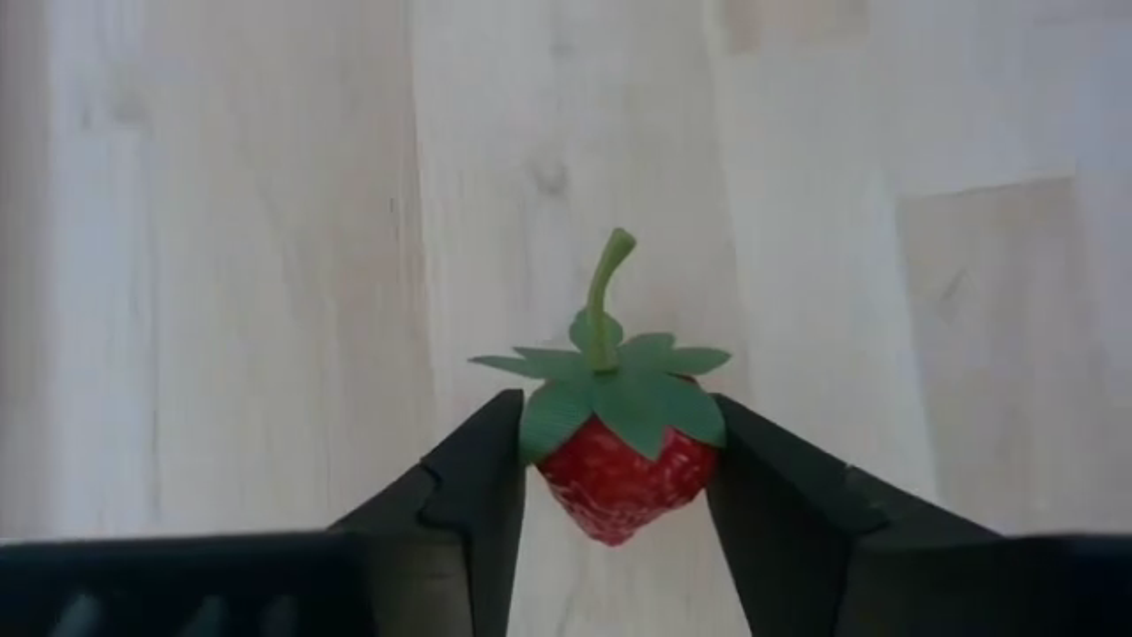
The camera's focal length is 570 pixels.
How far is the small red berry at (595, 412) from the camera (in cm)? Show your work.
True size ~ 3.2 cm
Endpoints: (534, 463), (674, 349)
Apparent size = sqrt((674 - 534)**2 + (463 - 349)**2) = 181 px
Distance = focal length * true size / apparent size = 570 * 3.2 / 181 = 10.1 cm
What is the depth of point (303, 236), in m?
0.183
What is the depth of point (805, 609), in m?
0.068
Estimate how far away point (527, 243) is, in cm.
17.3
